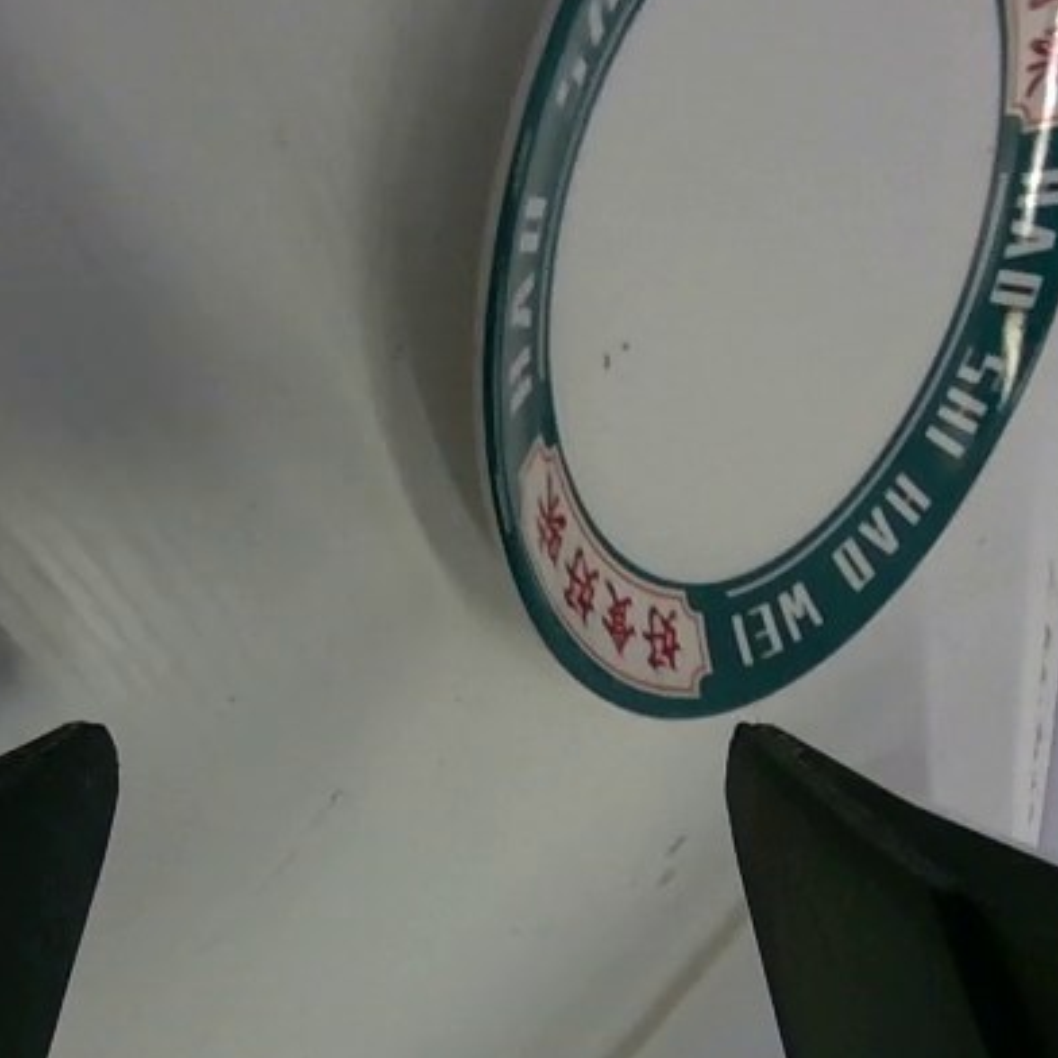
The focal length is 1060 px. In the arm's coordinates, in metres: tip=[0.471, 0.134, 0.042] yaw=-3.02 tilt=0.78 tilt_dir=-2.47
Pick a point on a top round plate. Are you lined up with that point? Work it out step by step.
Top round plate: pixel (794, 198)
Going straight down, the gripper lands at: (265, 636)
Error right in the picture ≈ 0.123 m
Error up in the picture ≈ 0.060 m
Picture right, in the arm's axes = (cos(yaw), sin(yaw)) = (cos(-3.02), sin(-3.02)) = (-0.993, -0.121)
Picture up, in the arm's axes = (-sin(yaw), cos(yaw)) = (0.121, -0.993)
Move = error right × picture right + error up × picture up = 0.123 × (-0.993, -0.121) + 0.060 × (0.121, -0.993) = (-0.115, -0.074) m
Goal = tip + move = (0.471, 0.134) + (-0.115, -0.074) = (0.356, 0.060) m
Length of the move = √((-0.115)² + (-0.074)²) = 0.137 m
Lined up (within 0.02 m)? 0.137 ≥ 0.02, so no
